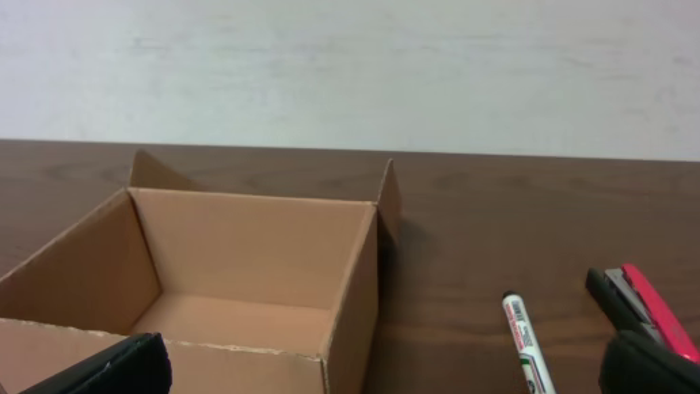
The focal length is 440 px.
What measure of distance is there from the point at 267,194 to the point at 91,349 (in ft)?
1.057

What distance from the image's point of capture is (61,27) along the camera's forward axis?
0.639m

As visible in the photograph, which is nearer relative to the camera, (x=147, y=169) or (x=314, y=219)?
(x=314, y=219)

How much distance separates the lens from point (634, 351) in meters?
0.082

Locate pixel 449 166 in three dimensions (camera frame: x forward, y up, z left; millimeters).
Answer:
(575, 40, -132)

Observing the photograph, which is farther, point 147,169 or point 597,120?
point 597,120

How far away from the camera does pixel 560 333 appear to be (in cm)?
31.4

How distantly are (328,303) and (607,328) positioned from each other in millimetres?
212

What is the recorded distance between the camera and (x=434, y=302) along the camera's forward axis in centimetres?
35.3

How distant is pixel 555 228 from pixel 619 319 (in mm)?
136

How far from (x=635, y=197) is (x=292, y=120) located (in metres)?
0.450

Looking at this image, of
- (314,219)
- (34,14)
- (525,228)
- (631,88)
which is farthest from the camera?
(34,14)

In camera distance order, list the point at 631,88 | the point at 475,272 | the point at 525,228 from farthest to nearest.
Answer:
the point at 631,88 → the point at 525,228 → the point at 475,272

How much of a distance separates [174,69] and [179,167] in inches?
5.65

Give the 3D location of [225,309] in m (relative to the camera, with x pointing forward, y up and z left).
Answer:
(0.359, -0.090, 0.099)

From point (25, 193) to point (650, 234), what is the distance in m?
0.711

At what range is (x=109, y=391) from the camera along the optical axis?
0.250 feet

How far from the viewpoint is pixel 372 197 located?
0.510 meters

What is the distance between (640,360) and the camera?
0.261ft

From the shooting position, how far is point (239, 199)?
1.041 ft

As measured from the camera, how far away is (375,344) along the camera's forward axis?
31.8 cm

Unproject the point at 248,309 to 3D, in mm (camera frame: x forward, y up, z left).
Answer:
(357, -90, 81)

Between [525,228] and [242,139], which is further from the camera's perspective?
[242,139]
